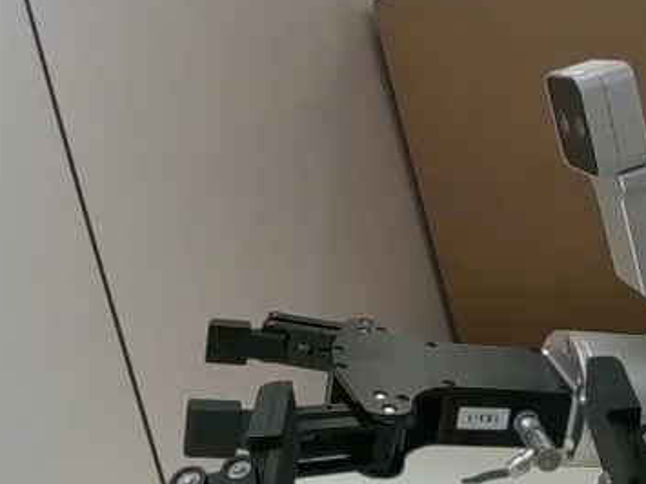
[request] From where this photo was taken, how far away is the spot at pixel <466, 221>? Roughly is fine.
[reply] roughly 1.03 m
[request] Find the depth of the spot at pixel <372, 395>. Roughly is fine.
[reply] roughly 0.28 m
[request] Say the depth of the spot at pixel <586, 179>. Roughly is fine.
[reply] roughly 0.91 m
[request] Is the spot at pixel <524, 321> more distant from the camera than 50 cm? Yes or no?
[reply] yes
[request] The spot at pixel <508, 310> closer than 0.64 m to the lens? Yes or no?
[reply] no
